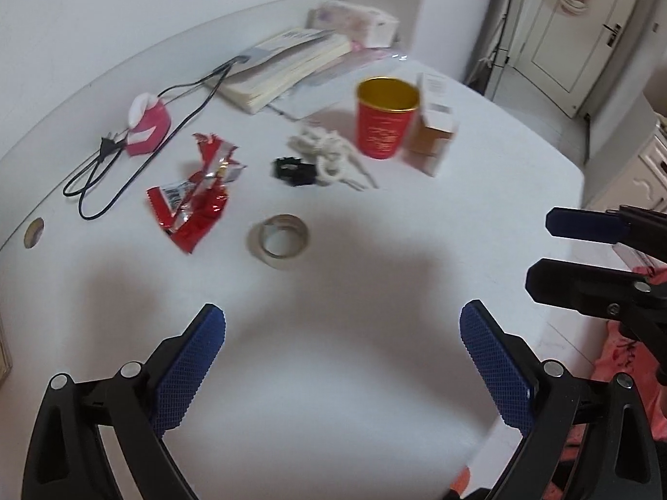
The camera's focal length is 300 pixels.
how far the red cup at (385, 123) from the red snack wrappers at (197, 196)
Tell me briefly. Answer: approx 200 millimeters
